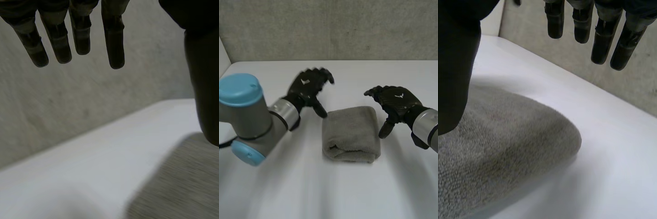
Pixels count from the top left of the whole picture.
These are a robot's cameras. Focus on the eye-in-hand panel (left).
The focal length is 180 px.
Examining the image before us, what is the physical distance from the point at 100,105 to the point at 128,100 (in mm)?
149

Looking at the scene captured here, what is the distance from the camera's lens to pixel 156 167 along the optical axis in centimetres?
34.0

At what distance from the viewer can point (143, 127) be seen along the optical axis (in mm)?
576

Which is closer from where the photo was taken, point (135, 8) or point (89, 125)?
point (89, 125)

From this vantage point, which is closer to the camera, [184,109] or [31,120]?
[31,120]

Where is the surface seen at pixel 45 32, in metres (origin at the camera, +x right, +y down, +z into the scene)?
(-0.208, -0.250, 0.588)

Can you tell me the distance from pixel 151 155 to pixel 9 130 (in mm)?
413

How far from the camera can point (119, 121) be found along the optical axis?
2.358ft

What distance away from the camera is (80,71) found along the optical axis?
663 mm

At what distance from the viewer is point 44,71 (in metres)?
0.589

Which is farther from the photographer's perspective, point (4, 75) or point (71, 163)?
point (4, 75)

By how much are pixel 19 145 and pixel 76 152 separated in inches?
7.23

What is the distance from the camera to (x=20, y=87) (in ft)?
1.799

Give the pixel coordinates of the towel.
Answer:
[207, 183]

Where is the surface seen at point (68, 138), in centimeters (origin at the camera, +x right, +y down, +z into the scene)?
(-14.4, 10.2, 63.4)

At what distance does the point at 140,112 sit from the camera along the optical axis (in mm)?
796

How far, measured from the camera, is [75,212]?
27.0 cm

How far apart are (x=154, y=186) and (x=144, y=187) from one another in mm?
17
